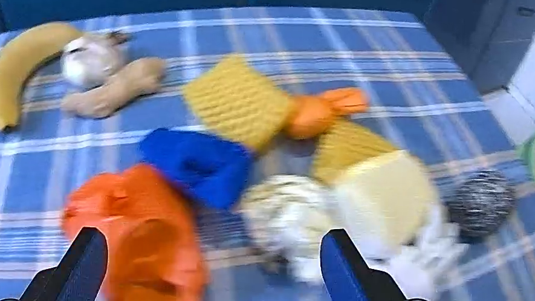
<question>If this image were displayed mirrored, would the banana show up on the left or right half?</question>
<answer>right</answer>
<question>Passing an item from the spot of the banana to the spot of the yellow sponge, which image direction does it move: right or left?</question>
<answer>right</answer>
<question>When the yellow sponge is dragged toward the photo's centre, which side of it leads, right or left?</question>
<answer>left</answer>
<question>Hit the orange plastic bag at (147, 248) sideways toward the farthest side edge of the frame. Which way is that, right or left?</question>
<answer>right</answer>
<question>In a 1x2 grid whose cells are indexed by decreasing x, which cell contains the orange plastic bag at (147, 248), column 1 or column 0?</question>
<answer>column 1</answer>
